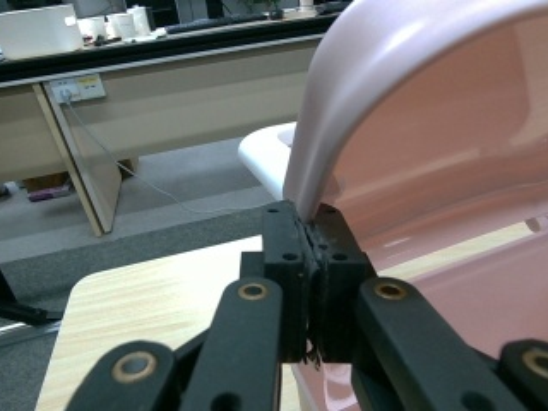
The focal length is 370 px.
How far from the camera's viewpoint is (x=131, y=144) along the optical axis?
1.479 metres

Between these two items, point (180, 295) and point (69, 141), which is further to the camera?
point (69, 141)

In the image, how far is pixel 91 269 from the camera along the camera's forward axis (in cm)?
143.1

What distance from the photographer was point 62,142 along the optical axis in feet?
4.579

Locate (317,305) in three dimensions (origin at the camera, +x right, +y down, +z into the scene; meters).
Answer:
(0.010, 0.022, 0.082)

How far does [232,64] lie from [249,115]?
0.213 meters

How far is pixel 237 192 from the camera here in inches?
71.46

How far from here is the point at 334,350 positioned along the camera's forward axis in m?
0.081

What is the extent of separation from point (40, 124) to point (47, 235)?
0.567 metres

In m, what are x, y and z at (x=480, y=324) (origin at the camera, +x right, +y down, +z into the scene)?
(0.133, 0.077, 0.239)

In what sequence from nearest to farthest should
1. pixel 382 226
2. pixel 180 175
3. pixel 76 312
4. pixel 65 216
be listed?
pixel 382 226 < pixel 76 312 < pixel 65 216 < pixel 180 175

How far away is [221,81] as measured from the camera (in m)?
1.425

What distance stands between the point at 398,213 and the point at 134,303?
0.300 metres

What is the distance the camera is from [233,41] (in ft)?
3.044

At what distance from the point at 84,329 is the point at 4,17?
1.270 metres

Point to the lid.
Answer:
(456, 112)

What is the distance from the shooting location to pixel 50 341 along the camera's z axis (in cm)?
114.3

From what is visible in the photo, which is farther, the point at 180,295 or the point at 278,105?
the point at 278,105
